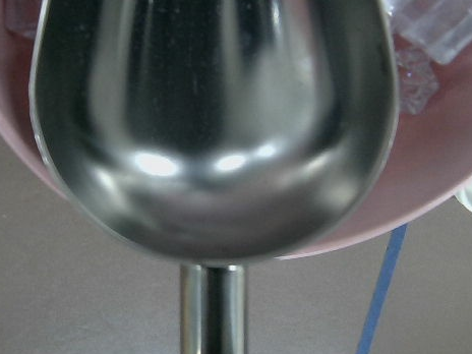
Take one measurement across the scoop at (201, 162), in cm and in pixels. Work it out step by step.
True size ~ 8.6 cm
Edge pixels: (46, 162), (382, 162)
Apparent size = 382 - 46 = 336 px
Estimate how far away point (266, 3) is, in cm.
14.4
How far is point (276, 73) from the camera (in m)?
0.14
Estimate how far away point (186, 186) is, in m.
0.13
